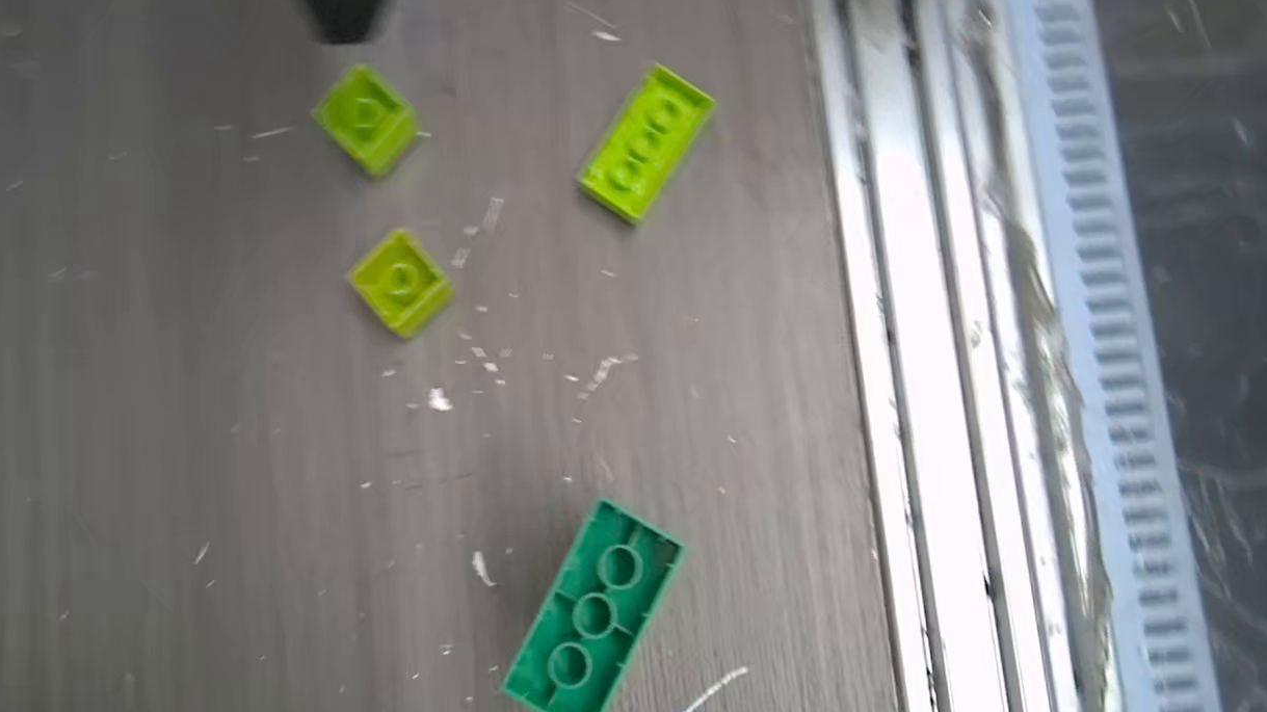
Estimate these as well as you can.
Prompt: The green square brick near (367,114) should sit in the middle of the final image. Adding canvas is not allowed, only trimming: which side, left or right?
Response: right

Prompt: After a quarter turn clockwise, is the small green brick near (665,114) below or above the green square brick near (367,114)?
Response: below

